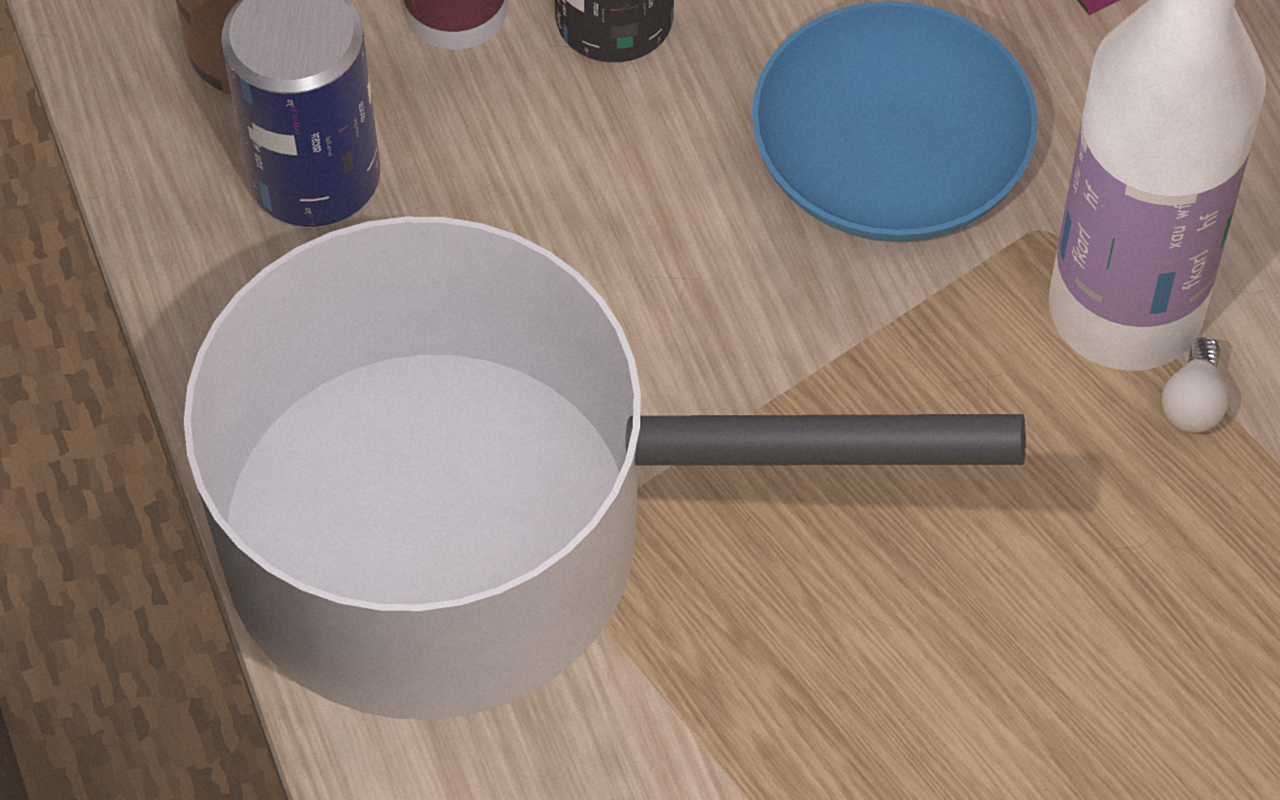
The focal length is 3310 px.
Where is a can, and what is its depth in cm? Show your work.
Position in the image: (303, 108)
Edge pixels: (236, 119), (371, 102)
Span in the image = √((371 - 236)² + (119 - 102)²) = 136 px
True span ≈ 6.4 cm
Distance = focal length · true span / span in the image = 3310 · 6.4 / 136 = 155.8 cm
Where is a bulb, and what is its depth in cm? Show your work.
Position in the image: (1197, 390)
Edge pixels: (1163, 389), (1222, 381)
Span in the image = √((1222 - 1163)² + (389 - 381)²) = 60 px
True span ≈ 2.8 cm
Distance = focal length · true span / span in the image = 3310 · 2.8 / 60 = 154.5 cm
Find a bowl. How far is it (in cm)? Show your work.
Position in the image: (894, 120)
Edge pixels: (753, 121), (1037, 121)
Span in the image = 1037 - 753 = 284 px
True span ≈ 13.9 cm
Distance = focal length · true span / span in the image = 3310 · 13.9 / 284 = 162.0 cm
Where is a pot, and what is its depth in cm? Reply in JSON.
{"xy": [458, 461], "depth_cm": 156.0}
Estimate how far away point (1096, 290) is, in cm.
154.1
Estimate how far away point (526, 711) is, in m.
1.499
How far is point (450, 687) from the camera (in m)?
1.469
